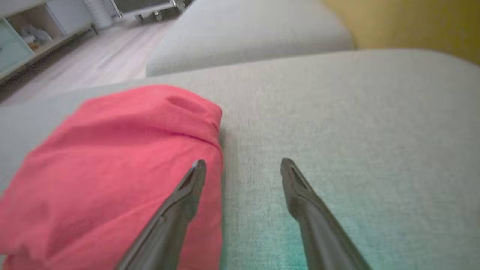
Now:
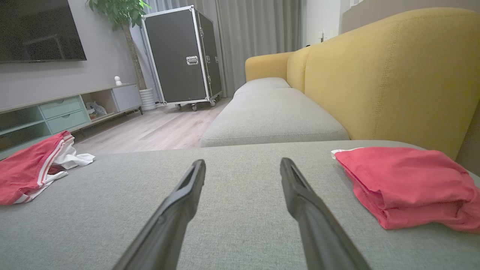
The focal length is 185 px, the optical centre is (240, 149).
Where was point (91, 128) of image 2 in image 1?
[40, 61]
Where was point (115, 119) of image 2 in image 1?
[67, 45]
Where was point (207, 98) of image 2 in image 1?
[172, 1]
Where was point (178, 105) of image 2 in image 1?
[139, 17]
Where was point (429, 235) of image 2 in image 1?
out of view
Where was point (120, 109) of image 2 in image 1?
[67, 31]
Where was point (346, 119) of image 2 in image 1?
[352, 17]
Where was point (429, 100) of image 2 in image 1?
out of view
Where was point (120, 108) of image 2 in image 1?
[67, 29]
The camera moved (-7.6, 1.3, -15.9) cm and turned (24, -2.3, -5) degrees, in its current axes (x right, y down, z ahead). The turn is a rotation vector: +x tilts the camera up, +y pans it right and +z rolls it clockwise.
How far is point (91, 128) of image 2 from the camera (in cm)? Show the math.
In image 1: (40, 61)
Lens distortion: too large to triangulate
Depth ≈ 254.2 cm
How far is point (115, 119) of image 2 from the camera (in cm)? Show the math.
In image 1: (67, 45)
Lens distortion: too large to triangulate
Depth ≈ 294.3 cm
